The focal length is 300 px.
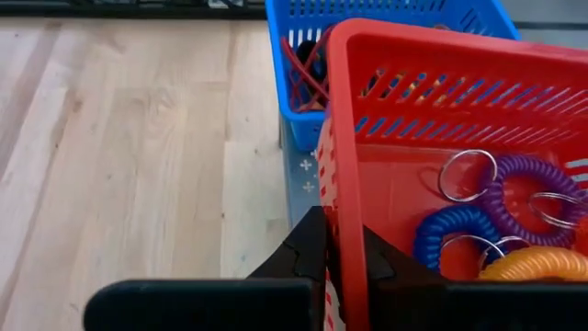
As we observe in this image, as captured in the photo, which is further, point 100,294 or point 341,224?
point 341,224

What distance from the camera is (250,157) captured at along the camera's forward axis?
349 millimetres

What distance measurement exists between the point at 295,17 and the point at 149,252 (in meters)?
0.255

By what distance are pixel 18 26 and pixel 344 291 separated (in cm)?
57.1

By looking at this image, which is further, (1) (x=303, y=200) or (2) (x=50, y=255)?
(2) (x=50, y=255)

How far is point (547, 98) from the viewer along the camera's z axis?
106 millimetres

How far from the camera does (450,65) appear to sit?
87mm

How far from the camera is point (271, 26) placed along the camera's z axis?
0.562ft

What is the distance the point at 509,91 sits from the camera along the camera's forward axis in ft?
0.329

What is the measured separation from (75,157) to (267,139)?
218 millimetres

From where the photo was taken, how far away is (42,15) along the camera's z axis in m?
0.418

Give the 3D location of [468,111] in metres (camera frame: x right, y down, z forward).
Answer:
(0.064, -0.020, 0.110)

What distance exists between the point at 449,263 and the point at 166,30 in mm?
460

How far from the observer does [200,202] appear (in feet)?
1.056

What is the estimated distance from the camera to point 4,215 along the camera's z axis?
0.301m

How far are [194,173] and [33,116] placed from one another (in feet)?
0.694

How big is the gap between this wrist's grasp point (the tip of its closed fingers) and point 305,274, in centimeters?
5.0

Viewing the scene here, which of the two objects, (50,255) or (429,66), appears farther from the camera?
(50,255)

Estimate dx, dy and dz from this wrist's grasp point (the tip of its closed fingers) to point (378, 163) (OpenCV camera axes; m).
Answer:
(0.026, -0.020, 0.021)

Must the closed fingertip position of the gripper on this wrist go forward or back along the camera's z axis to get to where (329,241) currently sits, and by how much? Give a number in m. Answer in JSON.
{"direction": "back", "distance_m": 0.024}

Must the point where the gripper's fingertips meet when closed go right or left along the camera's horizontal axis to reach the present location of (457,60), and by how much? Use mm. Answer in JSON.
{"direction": "right", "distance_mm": 36}

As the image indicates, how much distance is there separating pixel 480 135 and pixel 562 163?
59 millimetres

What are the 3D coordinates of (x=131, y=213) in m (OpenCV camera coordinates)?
(-0.172, 0.049, 0.311)

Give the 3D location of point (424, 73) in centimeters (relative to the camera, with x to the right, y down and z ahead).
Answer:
(3.9, -2.8, 9.0)

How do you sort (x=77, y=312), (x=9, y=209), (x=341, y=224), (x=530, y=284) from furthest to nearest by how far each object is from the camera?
(x=9, y=209) > (x=77, y=312) > (x=341, y=224) > (x=530, y=284)

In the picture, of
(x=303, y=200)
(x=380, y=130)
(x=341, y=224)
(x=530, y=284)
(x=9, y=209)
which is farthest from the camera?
(x=9, y=209)

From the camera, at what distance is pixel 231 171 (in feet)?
1.116
